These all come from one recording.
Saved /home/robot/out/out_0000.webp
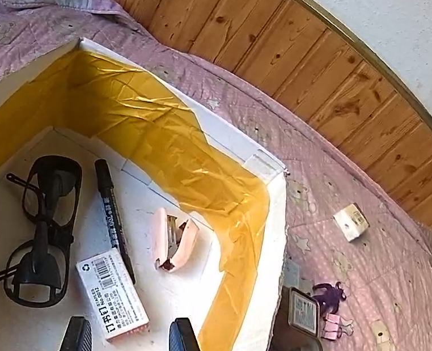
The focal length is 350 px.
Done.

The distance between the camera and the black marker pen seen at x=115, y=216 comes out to 309 mm.
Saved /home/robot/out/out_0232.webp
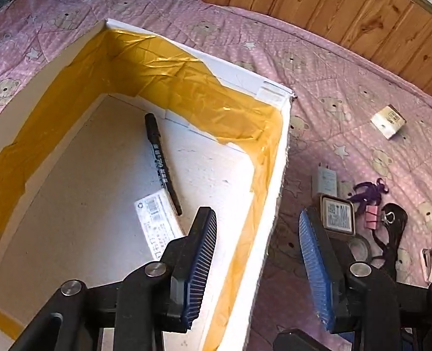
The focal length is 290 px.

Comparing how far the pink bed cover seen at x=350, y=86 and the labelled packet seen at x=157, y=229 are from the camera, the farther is the pink bed cover.
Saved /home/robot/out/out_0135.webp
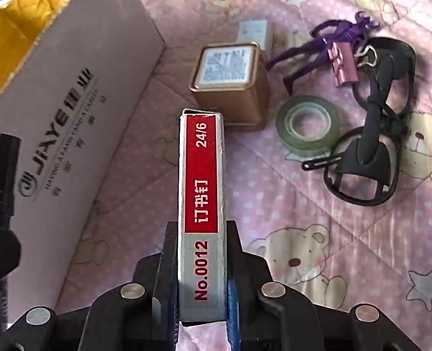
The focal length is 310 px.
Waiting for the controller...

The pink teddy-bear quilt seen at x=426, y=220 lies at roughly 168 mm from the camera.
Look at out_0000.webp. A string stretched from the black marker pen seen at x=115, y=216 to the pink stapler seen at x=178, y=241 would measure 64 mm.
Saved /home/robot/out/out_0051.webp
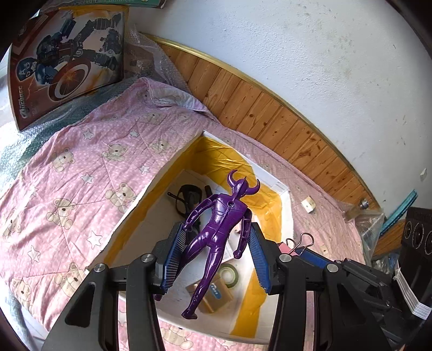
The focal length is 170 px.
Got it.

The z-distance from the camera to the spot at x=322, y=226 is 560 mm.
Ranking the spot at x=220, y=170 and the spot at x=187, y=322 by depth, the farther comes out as the spot at x=220, y=170.
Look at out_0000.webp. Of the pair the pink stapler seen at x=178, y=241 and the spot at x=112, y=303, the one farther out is the pink stapler seen at x=178, y=241.
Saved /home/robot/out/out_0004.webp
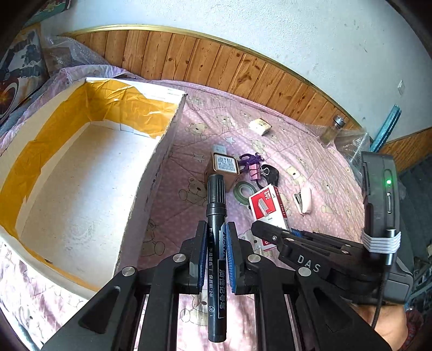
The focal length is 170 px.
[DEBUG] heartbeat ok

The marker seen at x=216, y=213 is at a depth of 120 mm.
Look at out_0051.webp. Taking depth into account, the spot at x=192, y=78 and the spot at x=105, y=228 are 609 mm apart.
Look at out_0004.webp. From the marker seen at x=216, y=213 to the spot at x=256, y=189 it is 238 mm.
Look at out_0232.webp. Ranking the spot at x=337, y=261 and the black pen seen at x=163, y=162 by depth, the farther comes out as the black pen seen at x=163, y=162.
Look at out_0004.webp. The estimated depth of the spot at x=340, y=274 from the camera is 66 mm.
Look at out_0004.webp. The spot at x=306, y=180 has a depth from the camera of 405 mm.
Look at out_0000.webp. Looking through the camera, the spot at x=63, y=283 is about 245 mm away.
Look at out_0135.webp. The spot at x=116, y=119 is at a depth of 257 mm.
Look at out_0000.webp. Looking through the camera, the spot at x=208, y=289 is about 316 mm away.
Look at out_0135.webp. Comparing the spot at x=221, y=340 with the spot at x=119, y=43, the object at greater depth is the spot at x=119, y=43.
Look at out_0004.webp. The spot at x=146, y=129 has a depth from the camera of 312 mm.
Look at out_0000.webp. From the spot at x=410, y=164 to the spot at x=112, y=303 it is 728 mm.
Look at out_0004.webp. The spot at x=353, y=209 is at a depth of 458 mm.
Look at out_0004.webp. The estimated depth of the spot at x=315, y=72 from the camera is 508 mm.
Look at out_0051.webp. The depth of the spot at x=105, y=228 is 224 mm.
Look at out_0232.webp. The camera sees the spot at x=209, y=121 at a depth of 344 mm.
